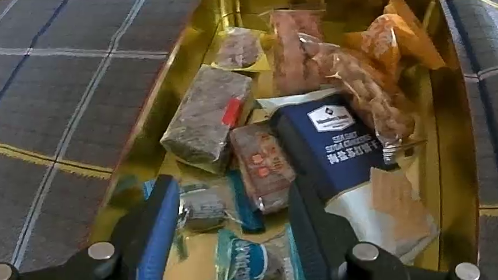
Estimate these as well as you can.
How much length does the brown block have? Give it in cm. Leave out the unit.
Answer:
6.4
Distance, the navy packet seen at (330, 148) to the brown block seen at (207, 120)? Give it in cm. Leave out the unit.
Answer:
7.1
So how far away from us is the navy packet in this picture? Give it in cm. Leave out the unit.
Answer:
17.7
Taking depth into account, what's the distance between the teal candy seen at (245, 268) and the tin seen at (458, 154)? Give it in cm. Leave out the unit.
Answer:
12.9
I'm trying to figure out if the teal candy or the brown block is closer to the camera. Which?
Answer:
teal candy
